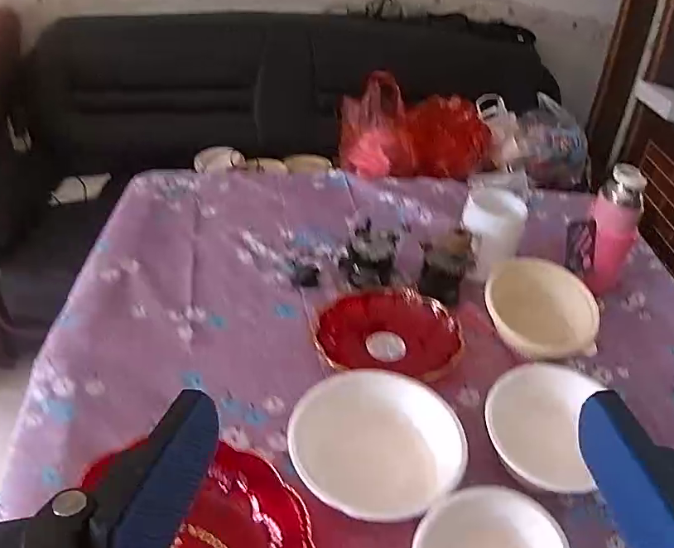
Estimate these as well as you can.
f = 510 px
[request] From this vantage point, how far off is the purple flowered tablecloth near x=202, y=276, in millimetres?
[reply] 640 millimetres
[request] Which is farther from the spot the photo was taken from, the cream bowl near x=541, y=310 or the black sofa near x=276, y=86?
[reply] The black sofa
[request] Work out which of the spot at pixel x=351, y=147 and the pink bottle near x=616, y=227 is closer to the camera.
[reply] The pink bottle near x=616, y=227
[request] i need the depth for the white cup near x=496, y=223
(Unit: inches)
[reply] 24.6 inches
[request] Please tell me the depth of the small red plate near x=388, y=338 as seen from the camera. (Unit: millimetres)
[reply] 580 millimetres
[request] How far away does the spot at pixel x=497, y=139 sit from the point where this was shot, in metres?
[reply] 1.434 metres
